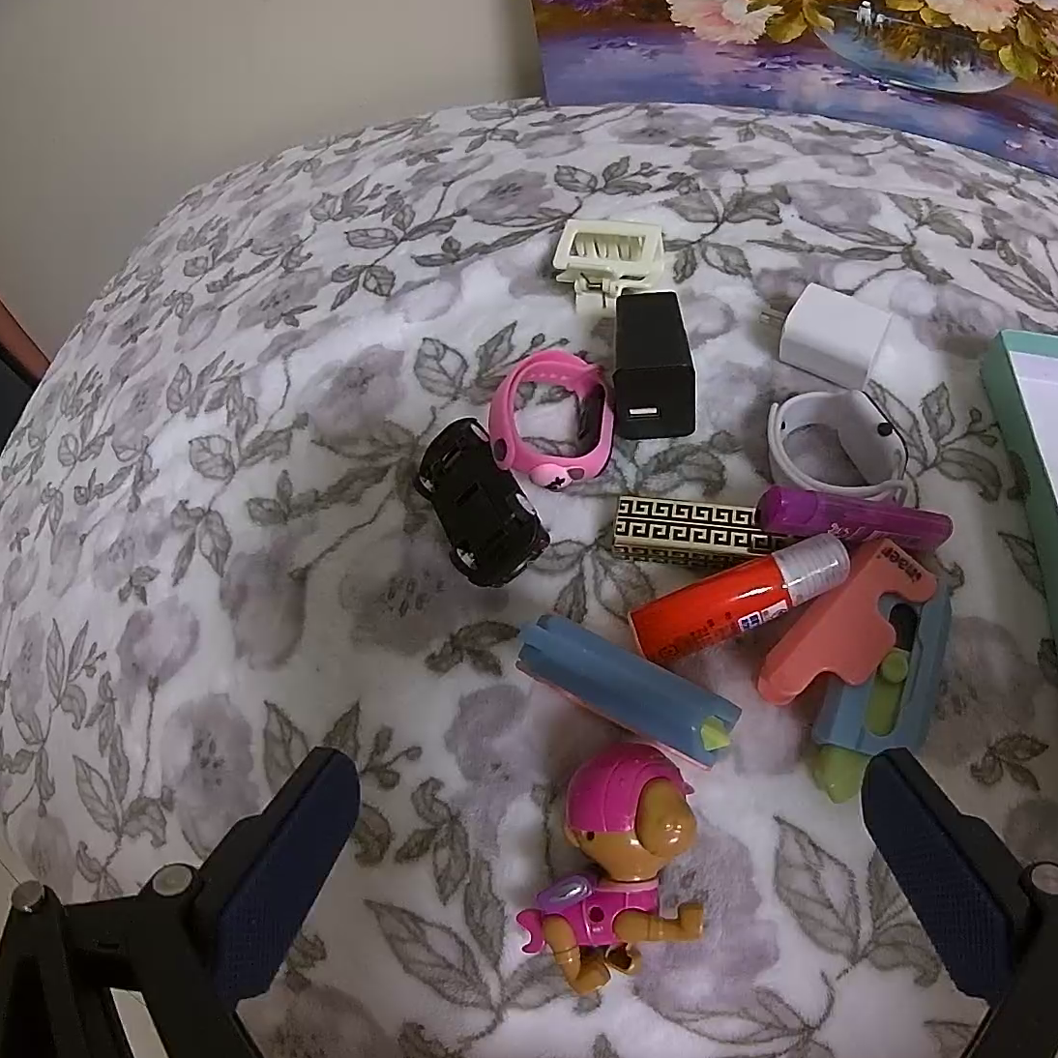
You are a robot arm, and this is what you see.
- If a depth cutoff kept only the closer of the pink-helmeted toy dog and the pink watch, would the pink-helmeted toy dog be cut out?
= no
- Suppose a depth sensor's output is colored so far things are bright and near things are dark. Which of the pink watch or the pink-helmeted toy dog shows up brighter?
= the pink watch
